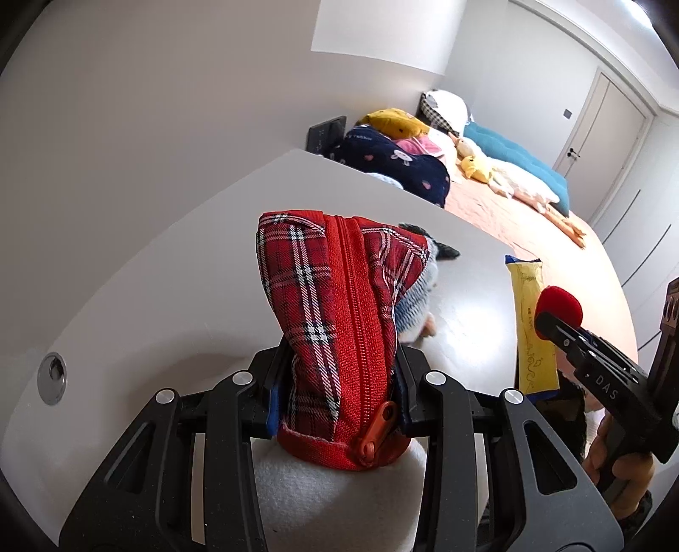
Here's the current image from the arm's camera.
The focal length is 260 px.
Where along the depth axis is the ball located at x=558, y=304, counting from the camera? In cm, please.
16.1 centimetres.
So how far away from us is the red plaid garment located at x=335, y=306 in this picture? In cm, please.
8.7 centimetres.
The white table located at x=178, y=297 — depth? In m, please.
0.247 metres.
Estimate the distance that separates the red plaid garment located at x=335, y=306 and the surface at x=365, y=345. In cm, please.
1.7 centimetres.
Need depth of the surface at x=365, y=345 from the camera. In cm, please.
8.5 centimetres.
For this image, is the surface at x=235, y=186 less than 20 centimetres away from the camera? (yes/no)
No.
